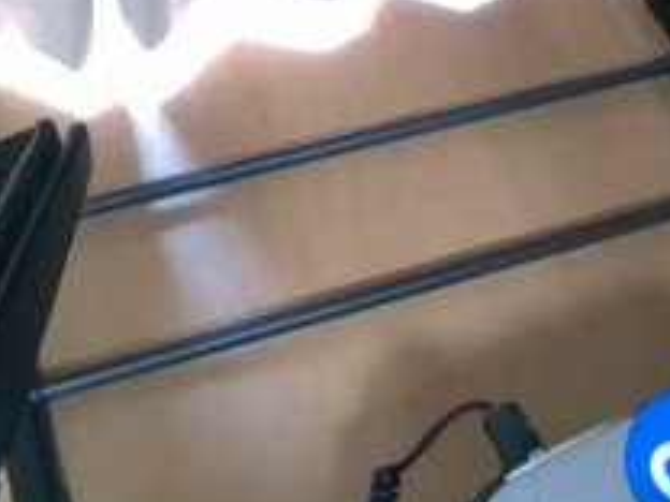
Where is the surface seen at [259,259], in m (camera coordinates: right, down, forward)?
(-0.073, 0.006, 0.980)

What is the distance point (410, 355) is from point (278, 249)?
162 mm

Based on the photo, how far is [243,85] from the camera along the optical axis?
106.1 cm

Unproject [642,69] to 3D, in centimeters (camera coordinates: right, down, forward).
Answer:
(32.5, -19.5, 110.0)

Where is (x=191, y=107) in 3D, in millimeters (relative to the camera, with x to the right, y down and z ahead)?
(-146, -144, 1047)

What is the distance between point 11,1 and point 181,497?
45.6cm

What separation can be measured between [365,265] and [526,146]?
0.219m

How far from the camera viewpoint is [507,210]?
3.369 ft

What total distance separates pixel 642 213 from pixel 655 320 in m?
0.116

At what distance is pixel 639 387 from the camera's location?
93.2 centimetres

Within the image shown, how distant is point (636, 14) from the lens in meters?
1.152

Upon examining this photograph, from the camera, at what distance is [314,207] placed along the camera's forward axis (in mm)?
1010

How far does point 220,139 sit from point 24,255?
33.86 inches

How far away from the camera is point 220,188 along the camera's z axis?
1011 mm

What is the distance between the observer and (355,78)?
1.078 metres

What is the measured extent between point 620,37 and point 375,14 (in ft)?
0.914

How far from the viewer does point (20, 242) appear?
0.618 feet

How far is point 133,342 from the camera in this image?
0.928 meters
